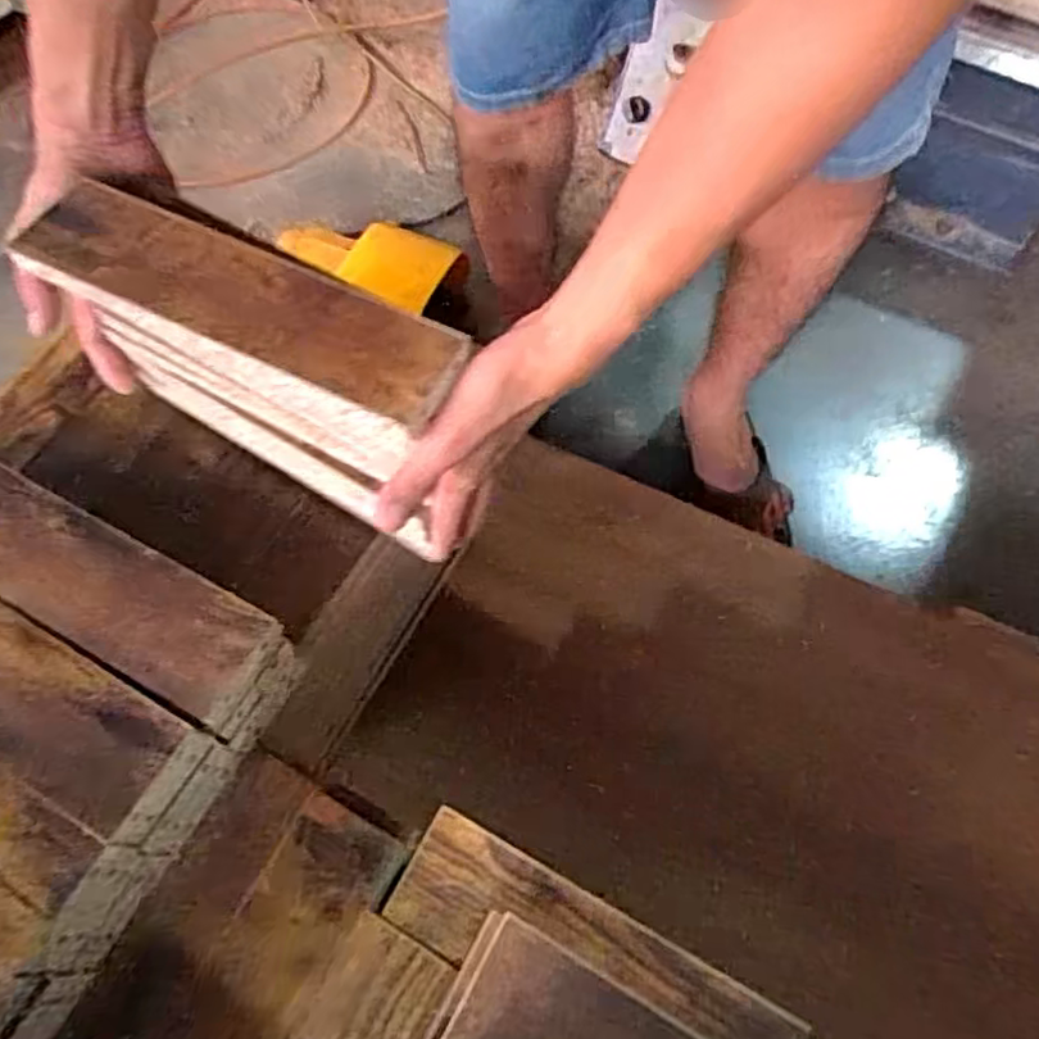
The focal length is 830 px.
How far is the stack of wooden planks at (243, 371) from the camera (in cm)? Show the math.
Endpoints: (22, 230), (405, 460)
Real size ≈ 26.7 cm
Apparent size = √((405 − 22)² + (460 − 230)²) = 447 px
Depth = focal length × real size ÷ apparent size = 830 × 26.7 ÷ 447 = 49.6 cm
